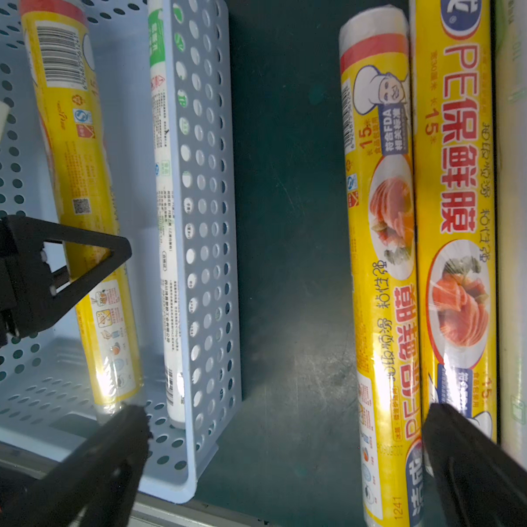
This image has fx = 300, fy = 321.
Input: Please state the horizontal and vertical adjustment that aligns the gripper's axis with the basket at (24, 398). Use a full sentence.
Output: To center the basket at (24, 398) on the tool axis, the gripper moves 24.8 centimetres left and 15.0 centimetres down.
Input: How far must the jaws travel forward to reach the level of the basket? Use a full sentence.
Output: The fingertips would draw even with the basket after a forward move of 13.4 centimetres.
